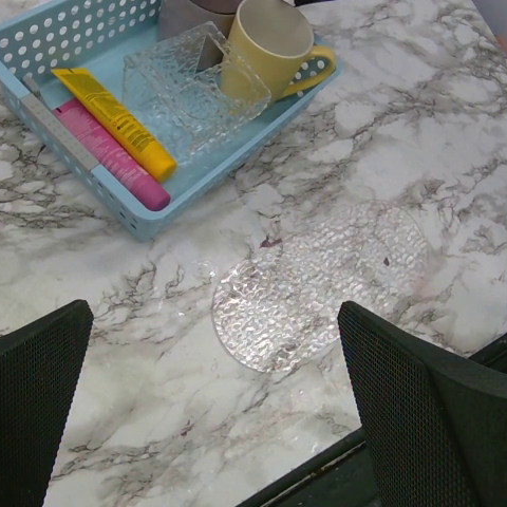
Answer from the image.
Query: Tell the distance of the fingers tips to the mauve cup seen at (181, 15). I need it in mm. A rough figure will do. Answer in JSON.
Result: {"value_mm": 386}
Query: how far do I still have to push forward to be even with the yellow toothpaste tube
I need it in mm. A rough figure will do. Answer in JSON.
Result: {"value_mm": 264}
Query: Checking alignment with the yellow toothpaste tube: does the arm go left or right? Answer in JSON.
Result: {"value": "left"}
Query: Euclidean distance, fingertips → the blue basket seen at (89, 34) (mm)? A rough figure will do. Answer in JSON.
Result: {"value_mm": 386}
